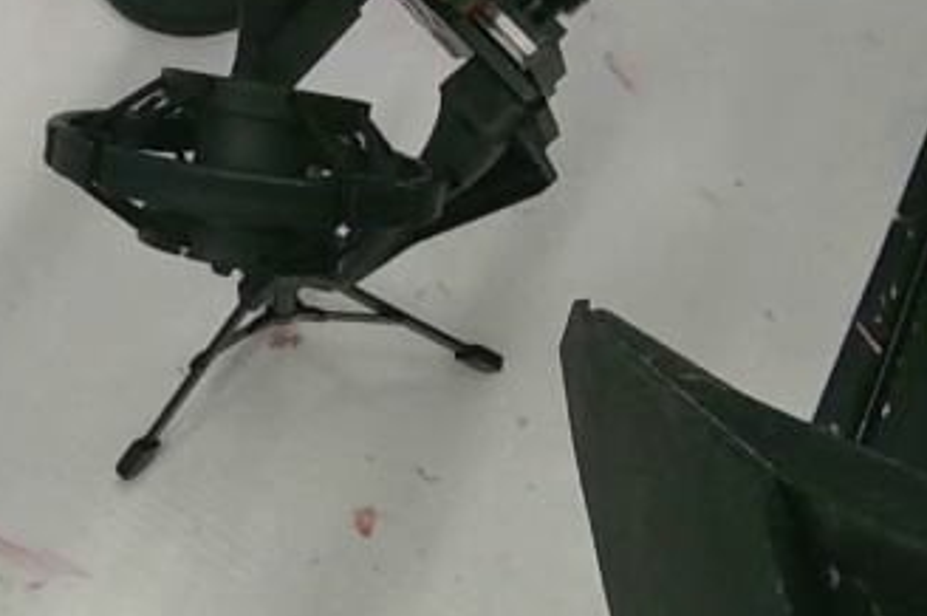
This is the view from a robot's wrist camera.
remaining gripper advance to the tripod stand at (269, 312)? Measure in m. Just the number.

0.217

